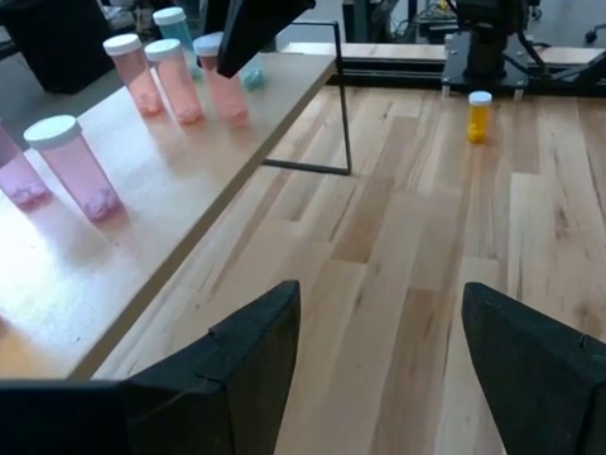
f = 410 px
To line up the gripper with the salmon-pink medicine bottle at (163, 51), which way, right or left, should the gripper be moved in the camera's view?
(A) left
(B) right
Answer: A
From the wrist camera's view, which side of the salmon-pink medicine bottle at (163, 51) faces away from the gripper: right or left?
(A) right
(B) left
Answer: B
